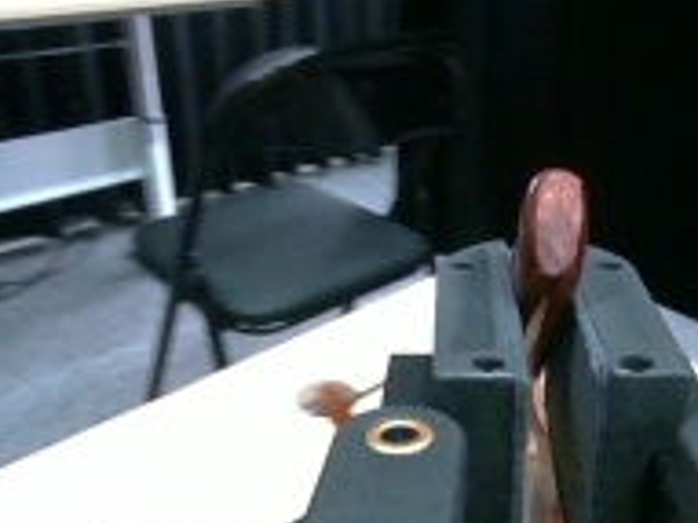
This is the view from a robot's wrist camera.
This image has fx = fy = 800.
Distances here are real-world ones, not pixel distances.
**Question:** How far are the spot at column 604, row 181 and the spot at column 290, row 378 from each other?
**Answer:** 102 centimetres

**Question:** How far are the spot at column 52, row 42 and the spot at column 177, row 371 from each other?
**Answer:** 93 centimetres

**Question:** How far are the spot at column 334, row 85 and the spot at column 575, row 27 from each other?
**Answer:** 63 centimetres

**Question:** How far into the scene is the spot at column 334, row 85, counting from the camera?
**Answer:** 103 centimetres

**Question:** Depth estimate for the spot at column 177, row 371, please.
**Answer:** 173 centimetres

